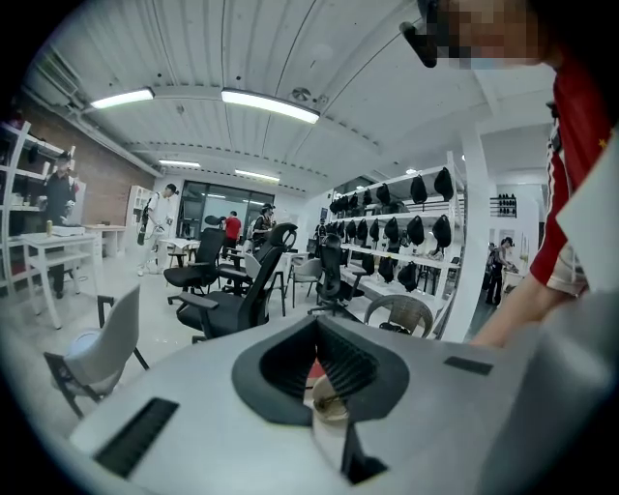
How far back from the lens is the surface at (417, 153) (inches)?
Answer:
Estimated at 67.0 in.
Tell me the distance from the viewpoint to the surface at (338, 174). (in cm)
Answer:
I'd say 356.5 cm.
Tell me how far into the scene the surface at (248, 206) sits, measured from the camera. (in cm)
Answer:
Its depth is about 460.2 cm.
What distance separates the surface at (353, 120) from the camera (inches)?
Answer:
Around 68.2 in.
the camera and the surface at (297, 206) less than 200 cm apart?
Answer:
no
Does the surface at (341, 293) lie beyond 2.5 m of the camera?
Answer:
no
